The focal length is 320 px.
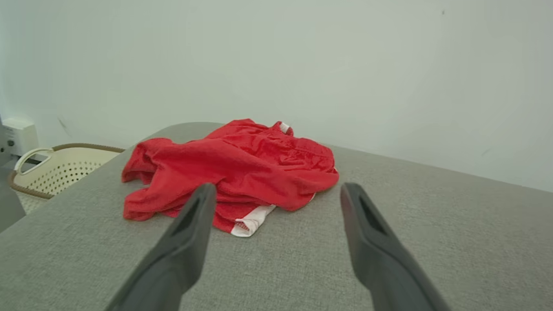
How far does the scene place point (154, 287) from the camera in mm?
68

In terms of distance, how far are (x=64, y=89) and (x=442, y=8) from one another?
835 millimetres

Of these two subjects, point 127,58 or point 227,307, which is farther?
point 127,58

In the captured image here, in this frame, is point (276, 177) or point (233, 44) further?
point (233, 44)

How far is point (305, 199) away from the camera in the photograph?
1.084ft

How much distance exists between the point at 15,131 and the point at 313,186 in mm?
814

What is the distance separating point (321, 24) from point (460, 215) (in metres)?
0.42

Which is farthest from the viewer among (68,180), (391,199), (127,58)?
(68,180)

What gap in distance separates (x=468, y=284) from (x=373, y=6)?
496 millimetres

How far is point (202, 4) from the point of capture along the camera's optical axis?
2.066ft

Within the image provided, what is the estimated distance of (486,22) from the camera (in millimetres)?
558

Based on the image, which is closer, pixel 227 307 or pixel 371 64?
pixel 227 307

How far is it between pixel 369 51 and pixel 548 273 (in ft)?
1.49

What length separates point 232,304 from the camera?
0.756 ft

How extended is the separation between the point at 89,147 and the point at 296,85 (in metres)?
0.54

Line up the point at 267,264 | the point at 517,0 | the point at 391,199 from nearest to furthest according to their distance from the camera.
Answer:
the point at 267,264 < the point at 391,199 < the point at 517,0

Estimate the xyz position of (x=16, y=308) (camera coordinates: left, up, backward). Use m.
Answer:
(0.187, -0.110, -0.215)

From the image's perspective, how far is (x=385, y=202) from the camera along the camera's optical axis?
1.180 feet

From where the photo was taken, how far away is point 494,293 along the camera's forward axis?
0.26 meters

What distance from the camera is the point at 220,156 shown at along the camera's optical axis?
0.31 meters

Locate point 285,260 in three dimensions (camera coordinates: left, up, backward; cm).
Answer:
(-0.7, -8.9, -26.7)

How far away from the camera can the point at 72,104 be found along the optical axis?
0.76 meters

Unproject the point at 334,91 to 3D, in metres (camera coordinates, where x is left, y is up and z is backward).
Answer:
(-0.118, 0.130, -0.647)
